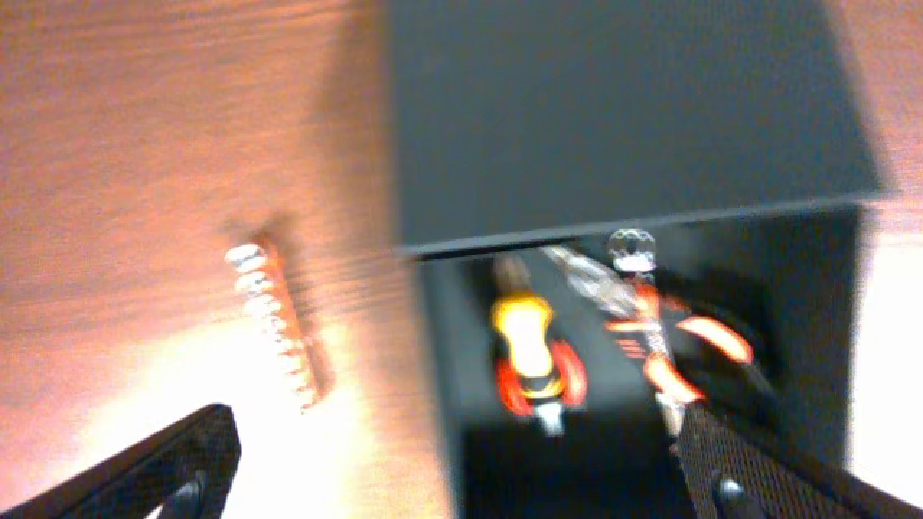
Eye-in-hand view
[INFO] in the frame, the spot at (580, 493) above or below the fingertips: Below.
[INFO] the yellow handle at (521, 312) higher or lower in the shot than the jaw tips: Higher.
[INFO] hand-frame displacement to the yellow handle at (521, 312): 3.1 centimeters to the right, 6.0 centimeters down, 13.8 centimeters forward.
